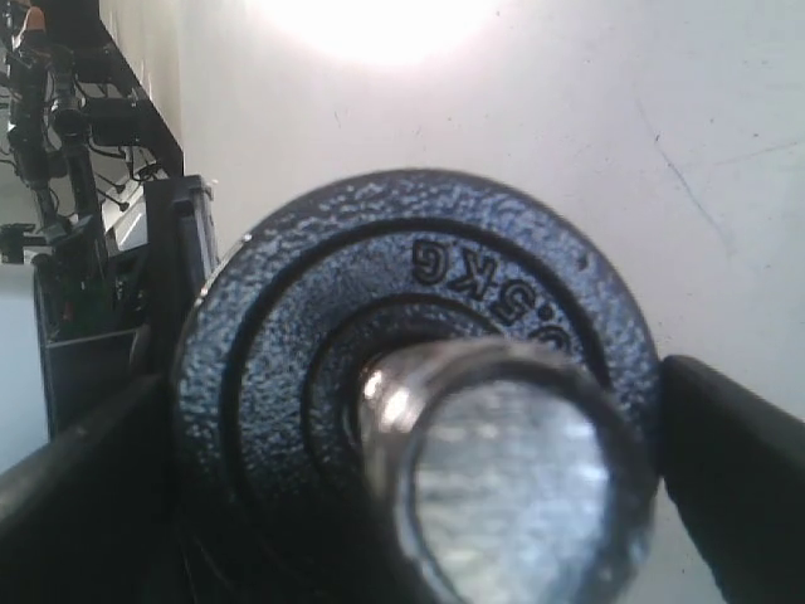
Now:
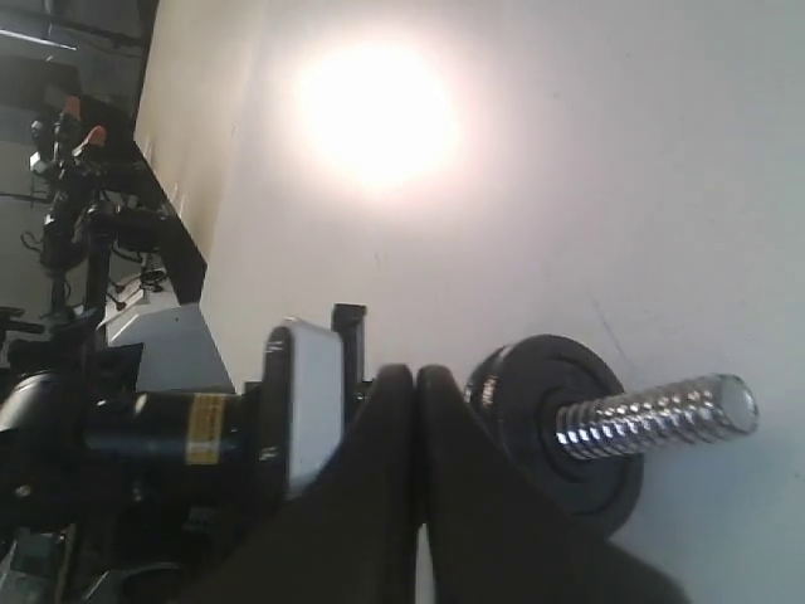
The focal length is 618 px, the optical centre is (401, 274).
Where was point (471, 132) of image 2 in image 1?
out of view
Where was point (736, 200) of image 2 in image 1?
out of view
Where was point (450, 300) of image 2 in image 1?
[434, 152]
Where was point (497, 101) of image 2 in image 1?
out of view
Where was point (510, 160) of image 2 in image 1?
out of view
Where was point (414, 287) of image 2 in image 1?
[386, 142]
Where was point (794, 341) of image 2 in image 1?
out of view
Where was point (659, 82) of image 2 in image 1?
out of view
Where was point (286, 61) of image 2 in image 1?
out of view
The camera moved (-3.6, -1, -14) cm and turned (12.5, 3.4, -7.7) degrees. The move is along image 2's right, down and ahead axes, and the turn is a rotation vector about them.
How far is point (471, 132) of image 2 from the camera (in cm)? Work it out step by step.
Match in image 1: out of view, so can't triangulate
Depth ~ 49.2 cm
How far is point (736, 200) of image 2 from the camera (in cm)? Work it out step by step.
Match in image 1: out of view, so can't triangulate
Depth ~ 29.8 cm
